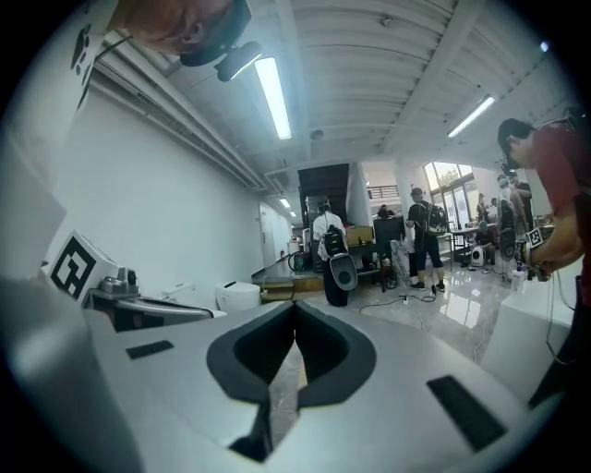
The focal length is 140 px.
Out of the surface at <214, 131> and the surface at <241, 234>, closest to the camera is the surface at <214, 131>.
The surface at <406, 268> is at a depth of 1.96 m.
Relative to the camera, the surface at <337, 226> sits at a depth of 1.78 m.
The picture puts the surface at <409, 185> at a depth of 2.41 m.
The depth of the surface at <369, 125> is 1.67 m.
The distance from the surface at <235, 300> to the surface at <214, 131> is 2.22 m.
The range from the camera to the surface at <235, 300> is 1.68 m.
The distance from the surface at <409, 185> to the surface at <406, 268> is 1.79 m.
